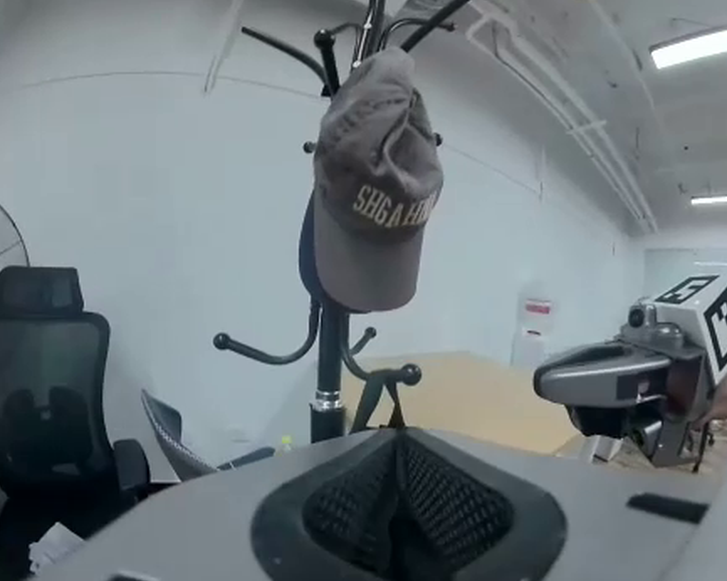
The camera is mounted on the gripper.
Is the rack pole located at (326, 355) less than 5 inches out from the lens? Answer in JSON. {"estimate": false}
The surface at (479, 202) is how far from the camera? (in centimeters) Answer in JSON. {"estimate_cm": 168.2}
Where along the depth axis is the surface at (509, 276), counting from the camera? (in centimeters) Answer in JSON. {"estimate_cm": 183.2}
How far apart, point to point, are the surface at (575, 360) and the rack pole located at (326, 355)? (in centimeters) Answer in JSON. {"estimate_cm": 27.1}
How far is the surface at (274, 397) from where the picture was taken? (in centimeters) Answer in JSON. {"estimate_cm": 118.8}
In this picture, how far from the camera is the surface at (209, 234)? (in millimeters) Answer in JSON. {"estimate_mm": 1063}
